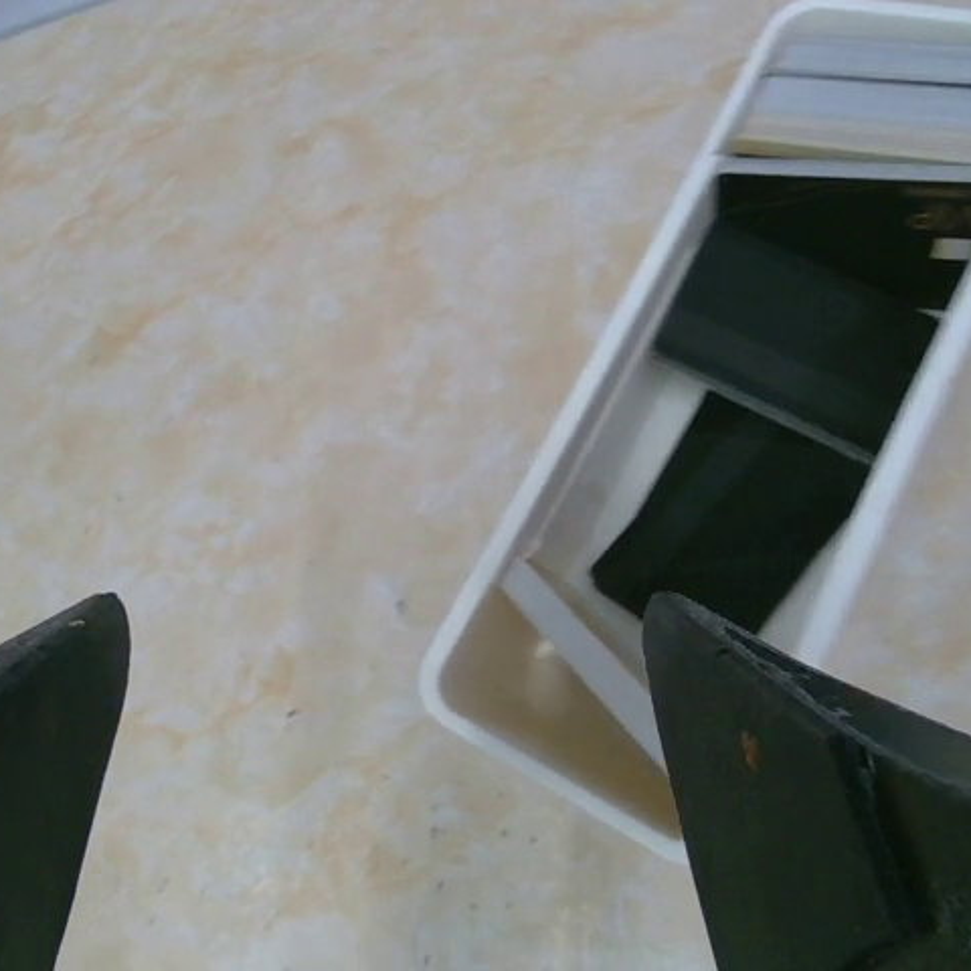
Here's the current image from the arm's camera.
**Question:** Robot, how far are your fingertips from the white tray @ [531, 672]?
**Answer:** roughly 12.1 cm

